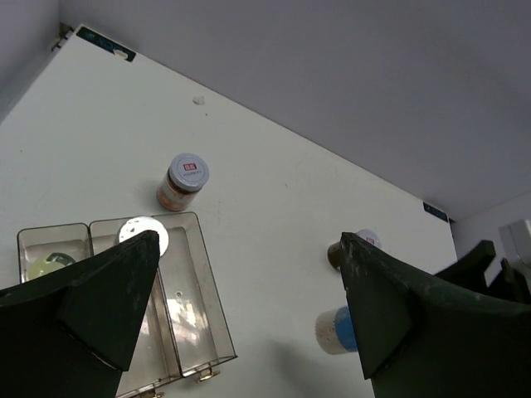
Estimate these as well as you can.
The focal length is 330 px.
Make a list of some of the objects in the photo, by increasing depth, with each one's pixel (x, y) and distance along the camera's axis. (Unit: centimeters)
- clear plastic tray: [184, 332]; 49.0 cm
- glass spice jar: [187, 174]; 50.3 cm
- white round lid: [188, 172]; 50.6 cm

